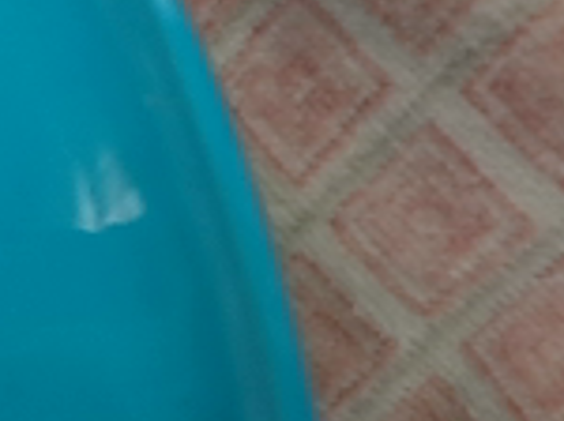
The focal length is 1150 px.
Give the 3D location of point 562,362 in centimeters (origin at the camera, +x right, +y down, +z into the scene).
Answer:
(3.3, 1.8, 13.7)

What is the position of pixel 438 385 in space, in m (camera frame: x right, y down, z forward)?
(0.019, 0.022, 0.142)

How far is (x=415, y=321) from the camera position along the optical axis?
0.460 ft

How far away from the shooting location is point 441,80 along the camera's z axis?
134 millimetres

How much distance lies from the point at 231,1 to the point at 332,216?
0.029 meters

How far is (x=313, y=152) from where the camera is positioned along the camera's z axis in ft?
0.462

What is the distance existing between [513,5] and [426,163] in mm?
20

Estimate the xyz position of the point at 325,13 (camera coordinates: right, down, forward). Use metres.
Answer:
(0.005, -0.023, 0.137)

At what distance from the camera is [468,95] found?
0.133 metres

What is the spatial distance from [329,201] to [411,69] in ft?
0.061

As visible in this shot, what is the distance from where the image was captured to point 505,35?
5.13 inches

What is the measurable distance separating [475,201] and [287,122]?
0.081ft

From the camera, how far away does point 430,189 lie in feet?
0.449

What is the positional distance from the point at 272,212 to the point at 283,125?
1.1 centimetres

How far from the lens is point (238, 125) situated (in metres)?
0.143

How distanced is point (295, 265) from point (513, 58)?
36 millimetres

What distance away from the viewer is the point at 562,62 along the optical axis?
0.129m

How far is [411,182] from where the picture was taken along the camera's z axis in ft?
0.451
